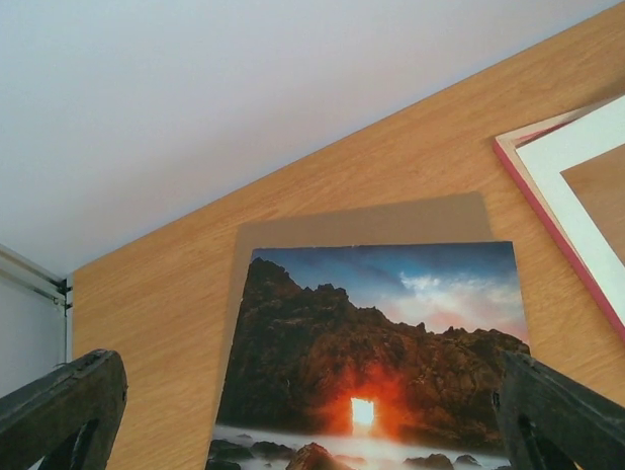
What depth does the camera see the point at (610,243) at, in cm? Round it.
39 centimetres

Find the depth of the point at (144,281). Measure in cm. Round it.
53 centimetres

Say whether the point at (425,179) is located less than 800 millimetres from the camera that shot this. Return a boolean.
true

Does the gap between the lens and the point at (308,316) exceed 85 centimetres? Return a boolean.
false

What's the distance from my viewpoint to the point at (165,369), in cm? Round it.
45 centimetres

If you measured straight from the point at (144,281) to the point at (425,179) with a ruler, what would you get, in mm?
389 millimetres

